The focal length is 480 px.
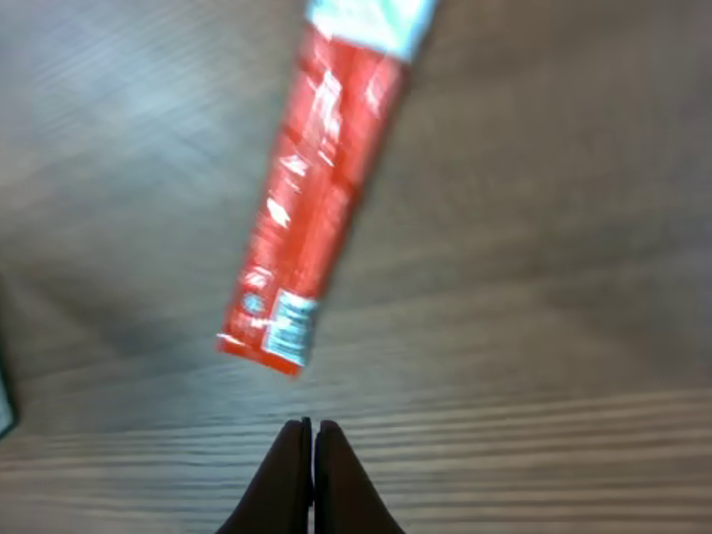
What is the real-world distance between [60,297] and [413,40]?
184 millimetres

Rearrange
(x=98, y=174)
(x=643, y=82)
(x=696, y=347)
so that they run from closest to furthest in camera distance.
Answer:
1. (x=643, y=82)
2. (x=696, y=347)
3. (x=98, y=174)

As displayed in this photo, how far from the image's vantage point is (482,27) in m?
0.136

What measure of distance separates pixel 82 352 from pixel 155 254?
0.074 meters

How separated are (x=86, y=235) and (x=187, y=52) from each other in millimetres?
89

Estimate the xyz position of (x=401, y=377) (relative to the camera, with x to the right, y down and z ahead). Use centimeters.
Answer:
(1.7, 4.2, 18.5)

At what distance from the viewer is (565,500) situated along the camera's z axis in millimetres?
191

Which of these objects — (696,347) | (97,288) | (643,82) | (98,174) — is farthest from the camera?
(97,288)

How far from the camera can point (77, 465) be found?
0.252m

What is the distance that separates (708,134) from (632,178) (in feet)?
0.065

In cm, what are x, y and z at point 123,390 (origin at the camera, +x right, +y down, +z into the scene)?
(-11.2, 6.0, 22.2)

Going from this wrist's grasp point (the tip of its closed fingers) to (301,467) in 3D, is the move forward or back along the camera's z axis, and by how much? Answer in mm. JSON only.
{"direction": "back", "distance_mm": 22}

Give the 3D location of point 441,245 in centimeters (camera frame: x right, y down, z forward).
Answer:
(2.8, -0.7, 16.2)

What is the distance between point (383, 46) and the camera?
14.1cm

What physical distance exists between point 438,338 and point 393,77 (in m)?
0.090

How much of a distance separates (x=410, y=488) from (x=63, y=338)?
174 mm

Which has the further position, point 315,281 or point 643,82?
point 315,281

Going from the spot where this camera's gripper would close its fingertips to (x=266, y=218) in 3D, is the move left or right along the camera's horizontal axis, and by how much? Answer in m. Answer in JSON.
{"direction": "left", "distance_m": 0.023}

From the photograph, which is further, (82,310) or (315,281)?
(82,310)

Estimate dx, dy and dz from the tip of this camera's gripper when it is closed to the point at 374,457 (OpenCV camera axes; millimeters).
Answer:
(17, 45, 109)

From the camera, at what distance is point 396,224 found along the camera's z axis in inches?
6.41

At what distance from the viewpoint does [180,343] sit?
203 millimetres

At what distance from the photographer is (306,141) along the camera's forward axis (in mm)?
154

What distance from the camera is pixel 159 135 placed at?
6.62 inches

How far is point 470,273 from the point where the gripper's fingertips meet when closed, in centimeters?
9.0

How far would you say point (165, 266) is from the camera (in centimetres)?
18.9

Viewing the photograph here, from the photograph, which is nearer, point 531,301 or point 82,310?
point 531,301
